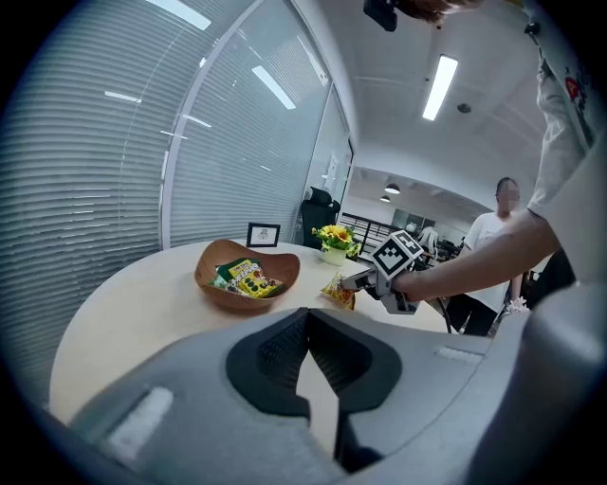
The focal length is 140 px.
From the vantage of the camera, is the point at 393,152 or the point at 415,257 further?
the point at 393,152

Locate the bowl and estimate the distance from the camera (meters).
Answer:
(215, 280), 0.268 meters

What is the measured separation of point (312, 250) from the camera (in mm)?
789

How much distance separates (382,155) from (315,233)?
3173 mm

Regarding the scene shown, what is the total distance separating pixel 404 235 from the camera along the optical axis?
26.0 centimetres

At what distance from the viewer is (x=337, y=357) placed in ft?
0.23

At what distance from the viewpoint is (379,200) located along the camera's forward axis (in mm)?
3792

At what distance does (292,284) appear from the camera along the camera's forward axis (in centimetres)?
30.1

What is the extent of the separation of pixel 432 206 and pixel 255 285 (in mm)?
4710

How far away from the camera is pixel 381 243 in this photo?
0.26 m

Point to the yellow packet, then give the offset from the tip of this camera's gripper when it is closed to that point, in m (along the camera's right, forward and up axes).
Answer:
(338, 293), offset (0.083, 0.265, -0.092)

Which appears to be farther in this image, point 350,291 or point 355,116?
point 355,116

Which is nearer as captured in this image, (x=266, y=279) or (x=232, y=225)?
(x=266, y=279)

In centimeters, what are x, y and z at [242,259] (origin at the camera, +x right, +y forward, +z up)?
(-17.7, 38.3, -5.3)

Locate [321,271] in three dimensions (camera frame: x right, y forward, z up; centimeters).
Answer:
(6.6, 54.7, -12.1)

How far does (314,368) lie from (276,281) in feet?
0.63

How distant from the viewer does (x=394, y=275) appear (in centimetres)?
23.9

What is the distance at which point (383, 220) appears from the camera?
3852mm

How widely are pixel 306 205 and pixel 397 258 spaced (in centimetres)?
118.3
